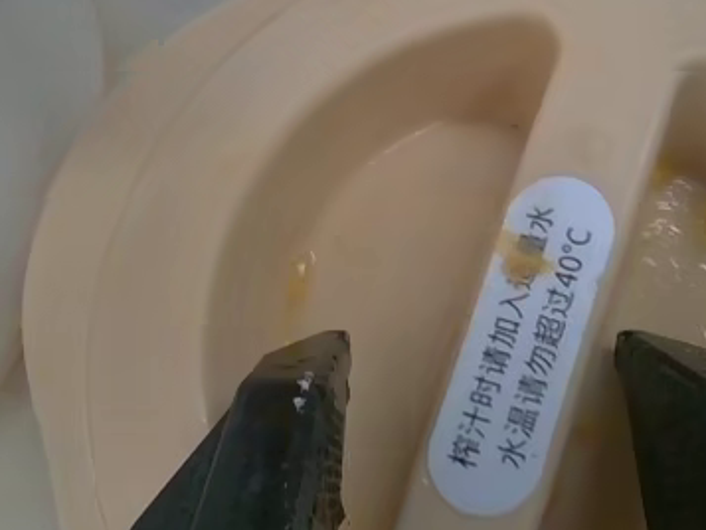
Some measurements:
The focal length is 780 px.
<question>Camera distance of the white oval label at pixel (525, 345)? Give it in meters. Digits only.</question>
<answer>0.084</answer>
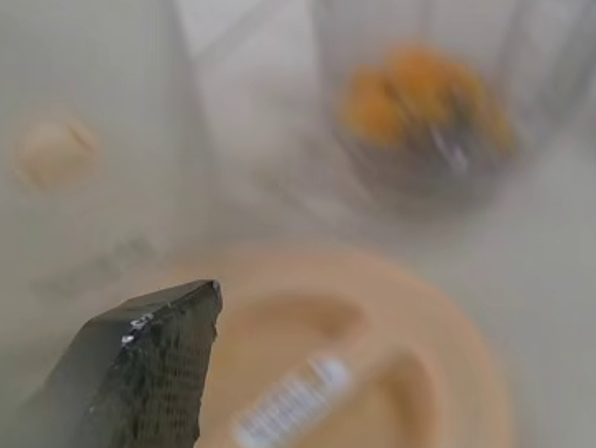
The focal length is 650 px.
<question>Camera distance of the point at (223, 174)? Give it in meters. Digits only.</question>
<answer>0.288</answer>
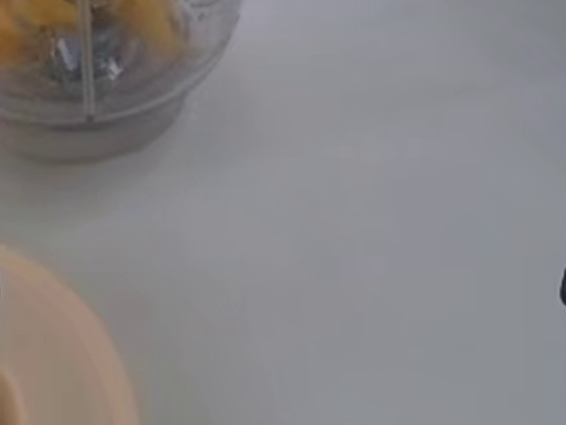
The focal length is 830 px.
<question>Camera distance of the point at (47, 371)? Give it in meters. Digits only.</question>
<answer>0.166</answer>
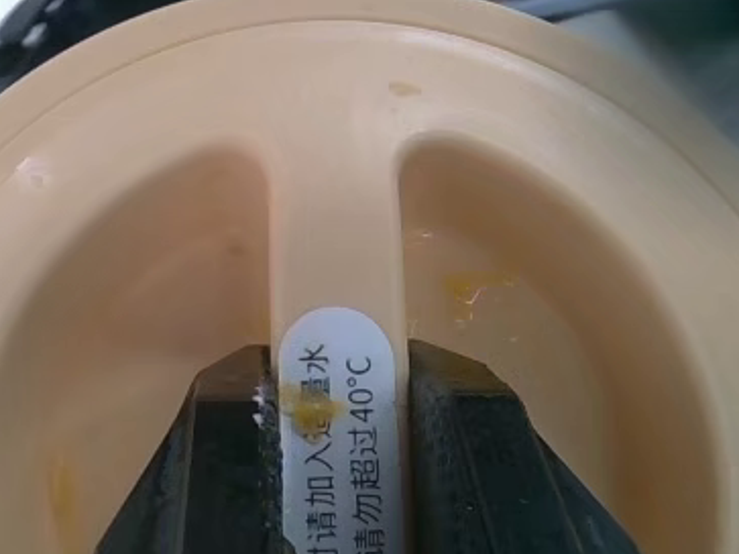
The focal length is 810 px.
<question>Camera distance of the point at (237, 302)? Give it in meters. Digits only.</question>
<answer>0.112</answer>
